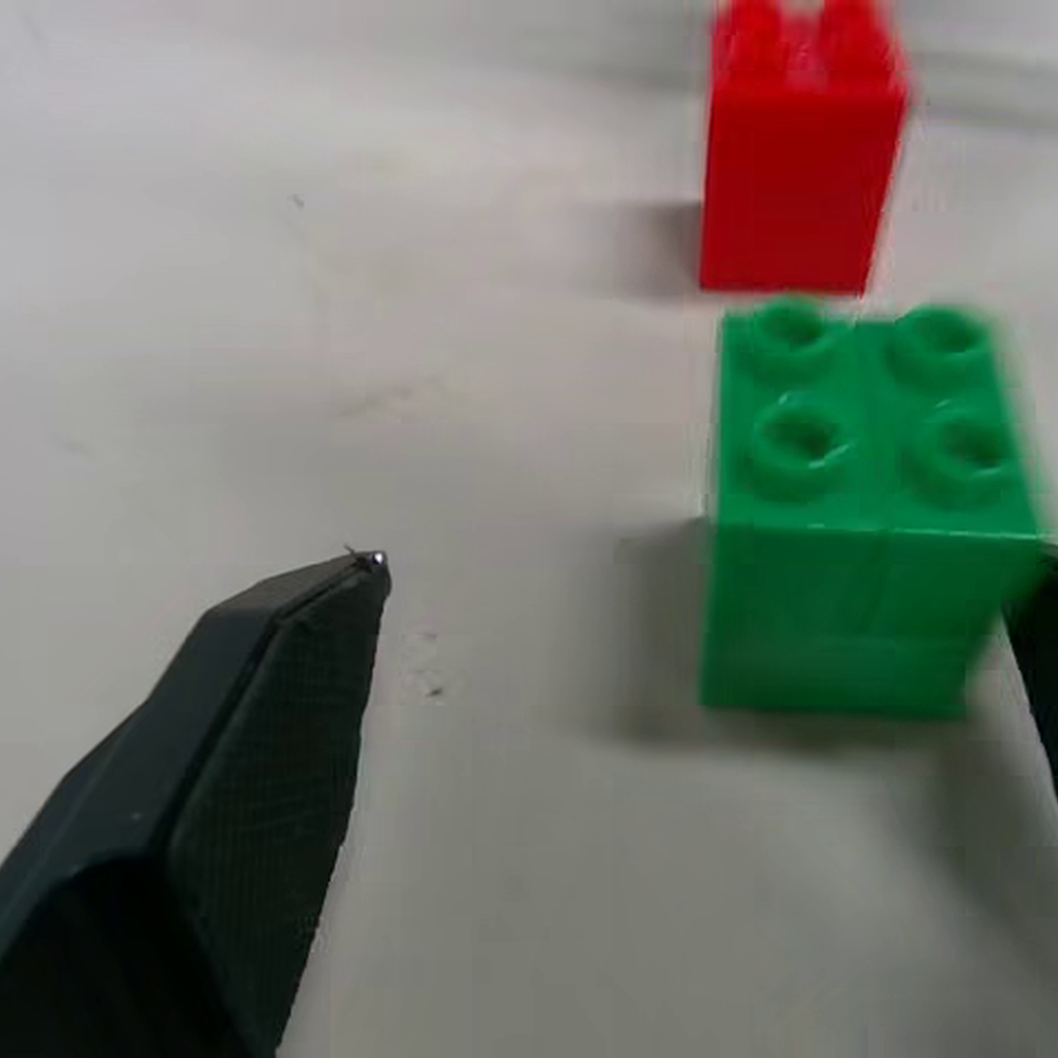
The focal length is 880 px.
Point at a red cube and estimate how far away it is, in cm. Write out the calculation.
Position in the image: (805, 87)
Endpoints: (709, 140), (896, 151)
Apparent span = √((896 - 709)² + (151 - 140)²) = 187 px
Actual span ≈ 2.9 cm
Depth = focal length · actual span / apparent span = 880 · 2.9 / 187 = 13.6 cm
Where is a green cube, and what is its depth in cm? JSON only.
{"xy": [873, 523], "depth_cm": 8.2}
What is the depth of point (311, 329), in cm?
15.4
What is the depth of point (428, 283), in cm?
16.1
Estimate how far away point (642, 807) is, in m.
0.099
